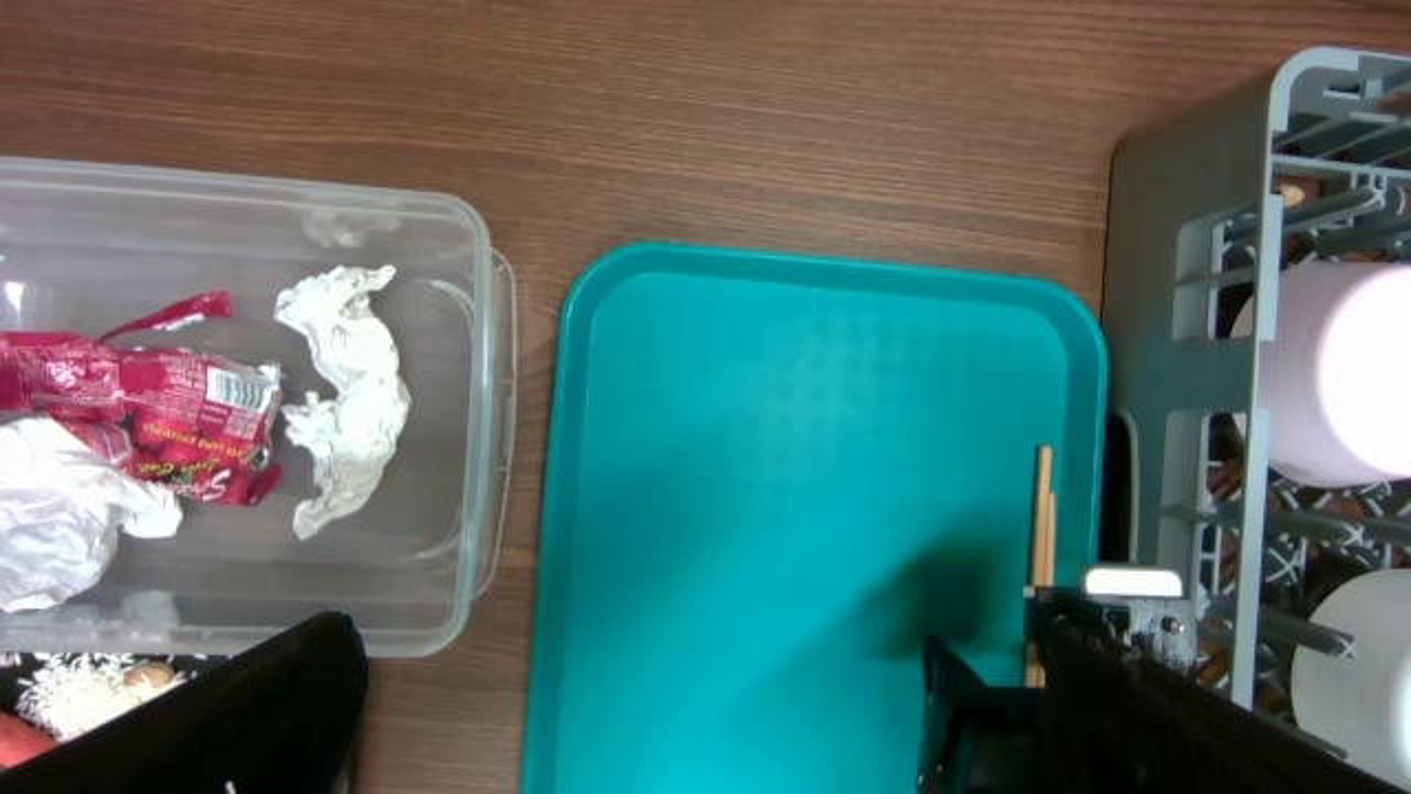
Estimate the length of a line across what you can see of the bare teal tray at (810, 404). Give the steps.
Actual span ~ 30.4 cm
Edge pixels: (545, 515), (1093, 555)
Span in pixels = sqrt((1093 - 545)**2 + (555 - 515)**2) = 549 px
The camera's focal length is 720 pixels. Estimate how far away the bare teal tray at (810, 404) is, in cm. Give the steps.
Distance = focal length * actual span / span in pixels = 720 * 30.4 / 549 = 39.9 cm
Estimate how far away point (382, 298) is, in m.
0.38
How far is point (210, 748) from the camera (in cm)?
6.7
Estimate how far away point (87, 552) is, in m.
0.32
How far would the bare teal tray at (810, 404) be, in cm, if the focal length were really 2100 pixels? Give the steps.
Distance = focal length * actual span / span in pixels = 2100 * 30.4 / 549 = 116.3 cm
